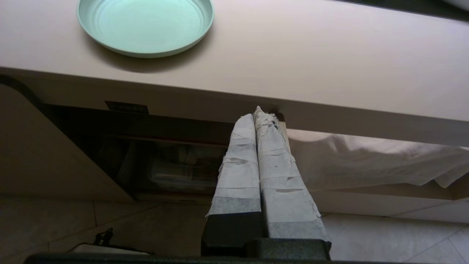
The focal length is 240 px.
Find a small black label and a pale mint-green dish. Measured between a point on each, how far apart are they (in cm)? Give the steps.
Small black label: pixel (116, 106), depth: about 40.7 cm
Pale mint-green dish: pixel (145, 28), depth: about 38.4 cm
Offset in the image plane: about 13.8 cm
Depth offset = 40.7 - 38.4 = 2.3 cm
Distance = sqrt(offset in the image plane^2 + depth offset^2) = sqrt(13.8^2 + 2.3^2) = 14.0 cm
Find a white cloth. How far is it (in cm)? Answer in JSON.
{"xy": [342, 161], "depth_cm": 73.1}
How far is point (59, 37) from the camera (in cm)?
34.8
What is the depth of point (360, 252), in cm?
113.6
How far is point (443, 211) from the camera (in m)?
1.046
